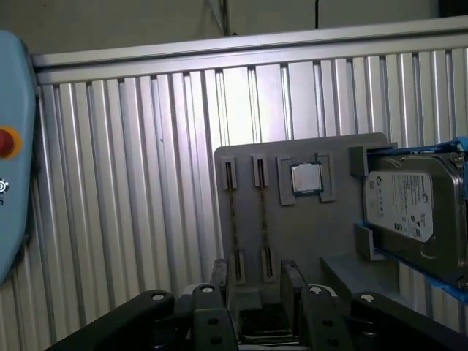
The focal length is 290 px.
Question: Using only one horizontal arrow key, which one, right or left, walks a crosshair from the hard drive onto the ram?
(A) right (B) left
Answer: B

Question: After a left-right flip of the image, is the hard drive to the left or right of the ram?
(A) left (B) right
Answer: A

Question: Hit the grey holder at (336, 220) from its right side, as seen in the image: would it move toward the picture's middle?
(A) yes (B) no
Answer: A

